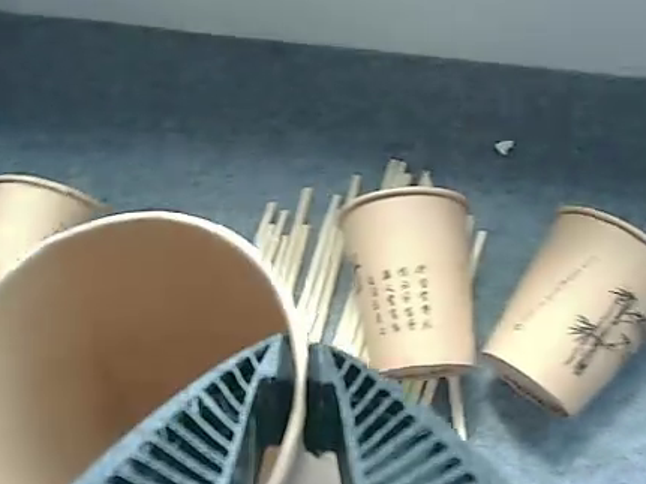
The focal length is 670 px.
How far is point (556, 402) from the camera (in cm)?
31.6
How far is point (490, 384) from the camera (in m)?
0.360
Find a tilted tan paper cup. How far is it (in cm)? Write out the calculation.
Location: (586, 309)
Edge pixels: (520, 278), (641, 345)
Span in the image = sqrt((641 - 520)**2 + (345 - 278)**2) = 138 px
Actual span ~ 6.4 cm
Distance = focal length * actual span / span in the image = 670 * 6.4 / 138 = 31.1 cm
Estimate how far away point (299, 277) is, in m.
0.406
